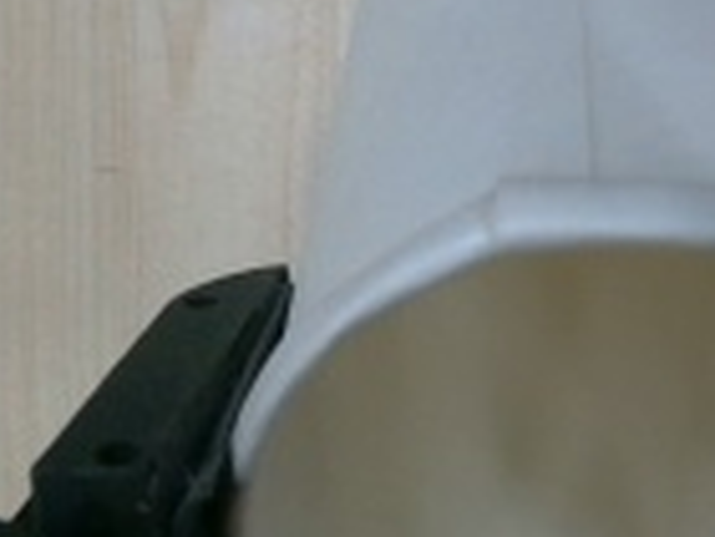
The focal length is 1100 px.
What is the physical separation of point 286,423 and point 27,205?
159 millimetres

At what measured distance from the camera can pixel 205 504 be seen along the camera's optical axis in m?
0.071

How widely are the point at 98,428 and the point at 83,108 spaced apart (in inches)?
5.89

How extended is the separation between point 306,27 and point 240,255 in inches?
1.68

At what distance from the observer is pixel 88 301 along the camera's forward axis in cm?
21.1

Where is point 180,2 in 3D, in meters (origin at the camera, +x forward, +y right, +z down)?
(0.207, -0.032, -0.049)

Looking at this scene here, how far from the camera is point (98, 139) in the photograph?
211mm

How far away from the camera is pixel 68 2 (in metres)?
0.214

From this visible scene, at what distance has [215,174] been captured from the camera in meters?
0.204

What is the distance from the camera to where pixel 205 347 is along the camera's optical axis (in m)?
0.079

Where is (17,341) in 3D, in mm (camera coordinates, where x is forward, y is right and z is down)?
(215, -62, 14)

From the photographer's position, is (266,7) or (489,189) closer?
(489,189)

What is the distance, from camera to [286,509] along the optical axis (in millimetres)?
72

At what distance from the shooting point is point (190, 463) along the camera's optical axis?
0.071 metres

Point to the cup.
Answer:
[636, 417]
